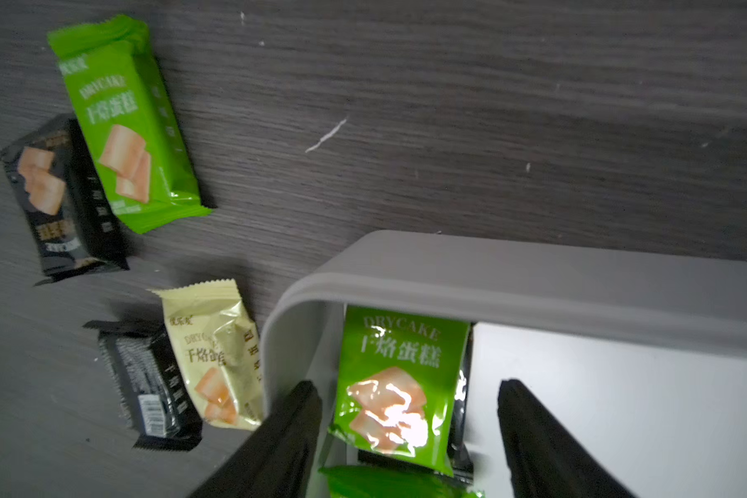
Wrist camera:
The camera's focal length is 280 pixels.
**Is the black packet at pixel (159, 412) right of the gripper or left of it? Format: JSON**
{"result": "left"}

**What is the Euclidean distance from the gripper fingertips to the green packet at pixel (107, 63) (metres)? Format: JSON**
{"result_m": 0.171}

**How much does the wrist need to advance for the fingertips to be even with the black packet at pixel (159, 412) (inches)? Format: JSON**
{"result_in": 1.6}

